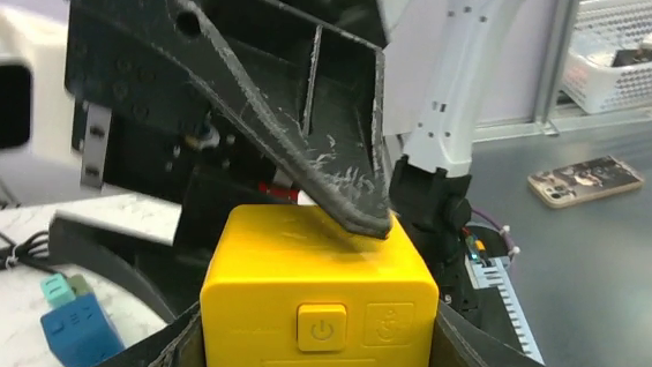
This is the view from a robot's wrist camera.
Which sits further from the lens, the white basket or the phone?

white basket

Quick question, how long is the phone, in inches?

6.1

What's the spatial distance between the phone seen at x=584, y=182 and the white basket seen at x=632, y=61, in inches?

12.3

